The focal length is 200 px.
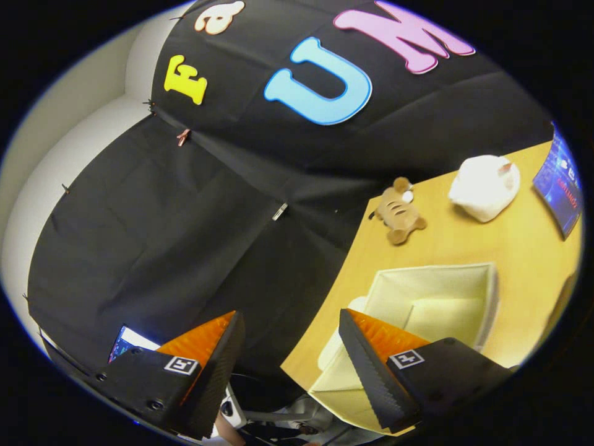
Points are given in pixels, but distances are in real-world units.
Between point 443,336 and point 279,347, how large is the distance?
33.41 inches

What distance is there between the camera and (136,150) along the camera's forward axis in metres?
0.835

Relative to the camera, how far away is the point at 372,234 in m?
0.667

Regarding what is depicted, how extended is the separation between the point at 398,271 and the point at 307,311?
78.3 centimetres

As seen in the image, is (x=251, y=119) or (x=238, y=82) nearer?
(x=238, y=82)

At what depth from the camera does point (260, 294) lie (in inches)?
34.29

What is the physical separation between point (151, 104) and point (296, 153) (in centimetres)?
107.7

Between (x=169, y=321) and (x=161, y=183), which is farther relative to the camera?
(x=161, y=183)

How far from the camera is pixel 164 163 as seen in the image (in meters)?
0.884

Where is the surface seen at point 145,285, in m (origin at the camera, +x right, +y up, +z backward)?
(-0.664, -0.306, -0.666)

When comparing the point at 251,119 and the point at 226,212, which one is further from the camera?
the point at 226,212

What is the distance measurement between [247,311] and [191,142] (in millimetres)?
1089

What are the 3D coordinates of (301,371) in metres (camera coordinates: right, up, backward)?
(0.017, -0.497, -0.442)

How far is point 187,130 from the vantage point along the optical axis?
94.9 centimetres

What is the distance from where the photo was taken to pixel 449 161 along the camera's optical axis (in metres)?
0.503

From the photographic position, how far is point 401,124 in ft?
1.635

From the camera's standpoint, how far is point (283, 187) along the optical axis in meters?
1.011

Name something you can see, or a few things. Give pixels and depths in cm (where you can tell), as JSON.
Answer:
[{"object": "pale wall", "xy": [75, 124]}, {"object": "screen", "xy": [560, 189]}, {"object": "storage box", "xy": [434, 297], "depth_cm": 29.7}, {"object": "wooden table", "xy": [464, 244], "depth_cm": 33.4}, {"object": "white plush toy", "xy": [484, 186]}, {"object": "small brown plush toy", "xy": [398, 214], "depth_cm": 51.7}]
